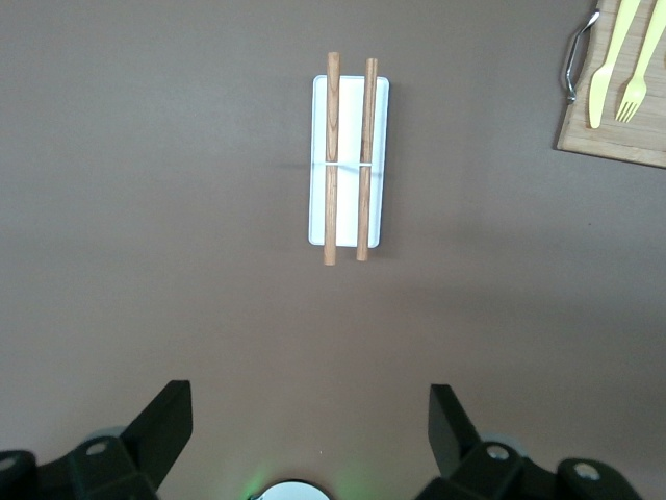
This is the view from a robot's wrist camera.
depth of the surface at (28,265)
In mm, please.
about 650 mm
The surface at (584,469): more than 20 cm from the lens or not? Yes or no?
no
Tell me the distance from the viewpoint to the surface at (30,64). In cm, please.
about 58.5 cm
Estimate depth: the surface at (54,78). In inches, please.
about 23.1 in
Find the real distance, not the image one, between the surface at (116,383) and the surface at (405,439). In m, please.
about 0.503 m
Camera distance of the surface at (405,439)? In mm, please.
about 679 mm
